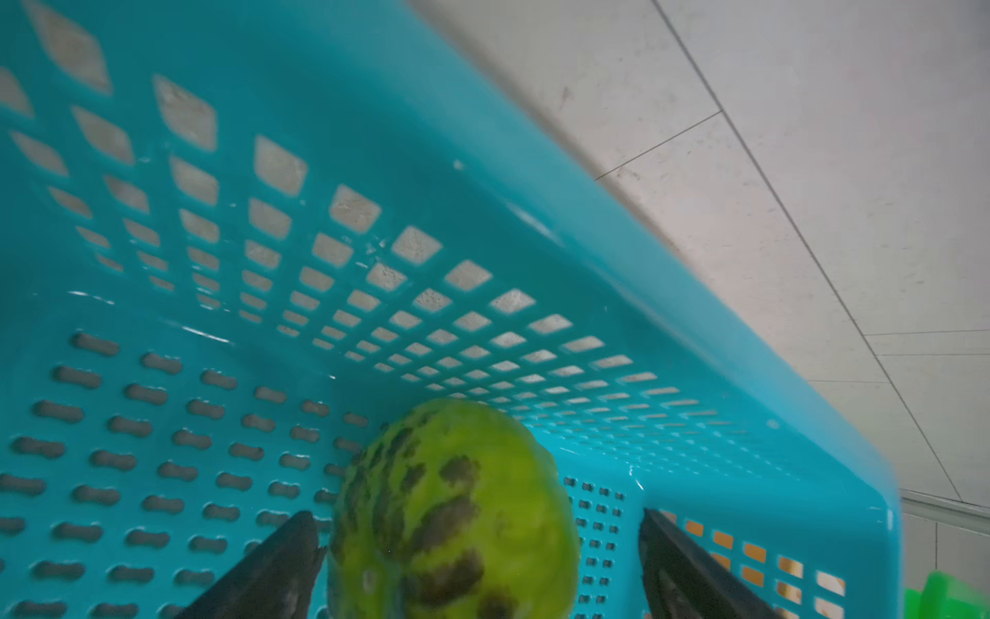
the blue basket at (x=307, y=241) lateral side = left
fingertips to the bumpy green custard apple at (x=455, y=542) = 0.023 metres
